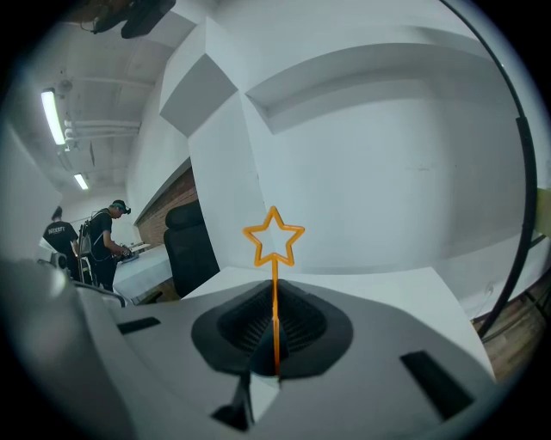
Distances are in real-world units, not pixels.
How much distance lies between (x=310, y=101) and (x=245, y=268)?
771mm

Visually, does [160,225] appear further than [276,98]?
Yes

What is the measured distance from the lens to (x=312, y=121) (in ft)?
1.459

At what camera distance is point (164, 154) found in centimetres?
83.5

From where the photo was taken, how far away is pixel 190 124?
0.489 metres

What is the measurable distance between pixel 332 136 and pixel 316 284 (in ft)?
1.740

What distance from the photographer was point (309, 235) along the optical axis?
572 mm

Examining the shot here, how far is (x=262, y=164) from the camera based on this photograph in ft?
1.443

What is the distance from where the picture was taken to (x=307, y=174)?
0.512 m

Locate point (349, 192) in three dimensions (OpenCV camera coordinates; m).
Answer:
(0.286, -0.100, 0.454)

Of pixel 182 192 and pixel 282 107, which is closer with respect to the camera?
pixel 282 107

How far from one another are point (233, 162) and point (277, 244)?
0.345 m

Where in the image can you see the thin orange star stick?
(276,274)

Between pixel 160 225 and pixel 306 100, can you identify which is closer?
pixel 306 100

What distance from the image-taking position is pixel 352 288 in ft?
0.964

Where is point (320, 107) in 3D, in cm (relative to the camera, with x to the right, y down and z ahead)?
(18.2, -44.5, 41.4)

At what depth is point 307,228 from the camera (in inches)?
22.39

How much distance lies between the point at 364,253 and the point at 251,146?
23.90 inches
